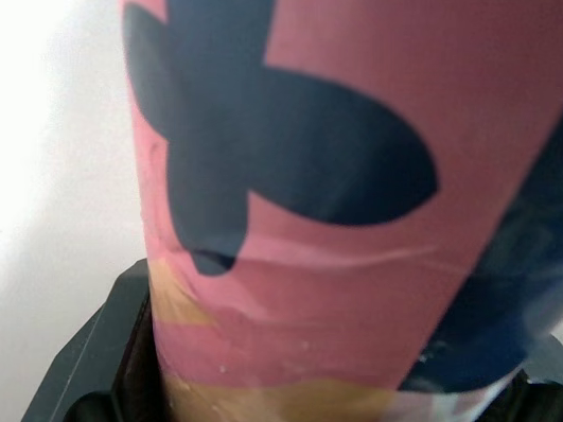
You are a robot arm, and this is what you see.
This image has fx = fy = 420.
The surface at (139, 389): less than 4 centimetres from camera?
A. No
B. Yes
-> A
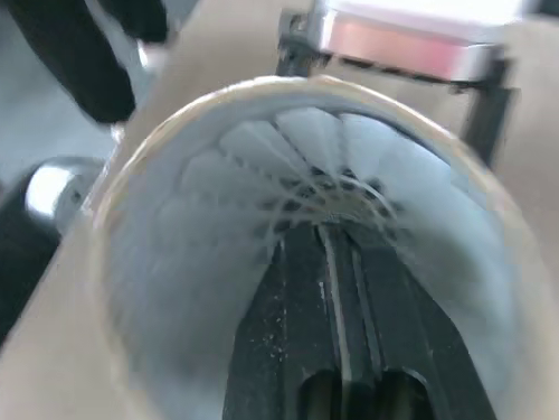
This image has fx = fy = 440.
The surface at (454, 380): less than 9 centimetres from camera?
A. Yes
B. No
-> A
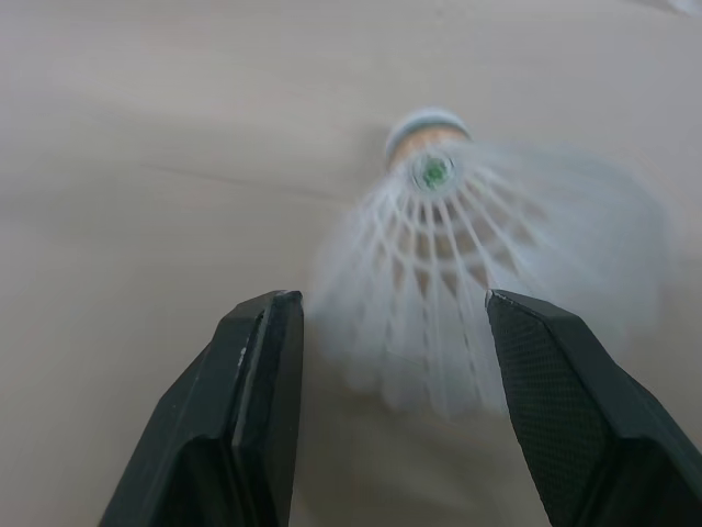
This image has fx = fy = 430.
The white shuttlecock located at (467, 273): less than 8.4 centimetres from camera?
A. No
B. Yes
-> A
